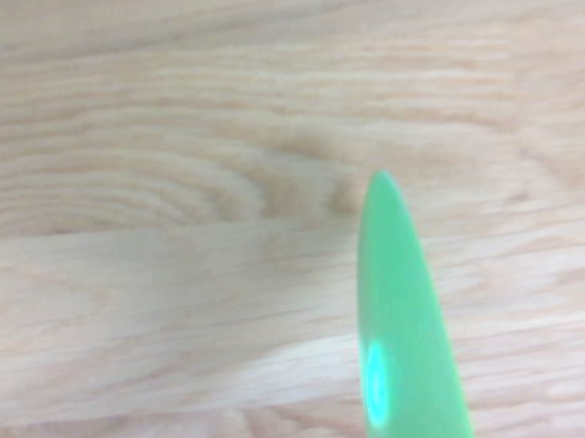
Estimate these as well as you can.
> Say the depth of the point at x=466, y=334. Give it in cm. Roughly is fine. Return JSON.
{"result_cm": 22}
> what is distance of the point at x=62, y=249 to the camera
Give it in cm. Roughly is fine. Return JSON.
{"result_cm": 22}
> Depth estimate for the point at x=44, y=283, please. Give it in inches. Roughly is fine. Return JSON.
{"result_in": 9}
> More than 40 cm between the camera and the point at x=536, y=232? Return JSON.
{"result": false}
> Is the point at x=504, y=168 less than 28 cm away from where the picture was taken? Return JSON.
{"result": true}
